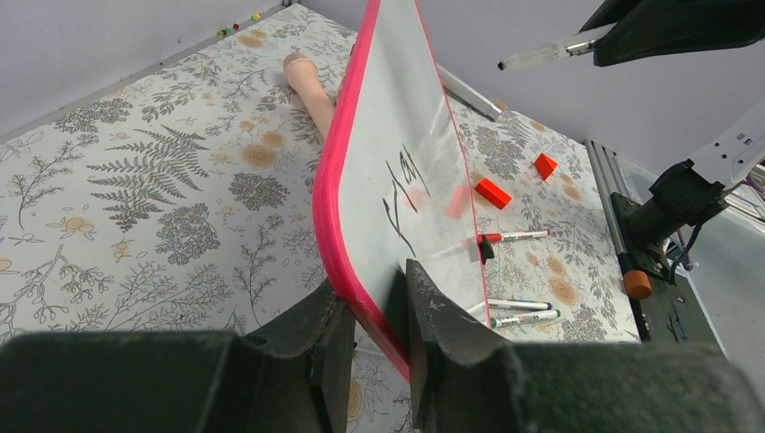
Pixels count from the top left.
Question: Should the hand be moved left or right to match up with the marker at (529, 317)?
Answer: right

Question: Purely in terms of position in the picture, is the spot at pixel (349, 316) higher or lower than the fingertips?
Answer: Lower

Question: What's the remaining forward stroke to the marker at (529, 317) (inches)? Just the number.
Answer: 4.4

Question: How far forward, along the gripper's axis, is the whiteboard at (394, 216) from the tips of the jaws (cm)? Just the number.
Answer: 2.1

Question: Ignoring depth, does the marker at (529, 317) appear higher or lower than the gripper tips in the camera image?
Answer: Lower

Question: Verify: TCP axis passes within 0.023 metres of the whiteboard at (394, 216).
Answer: Yes

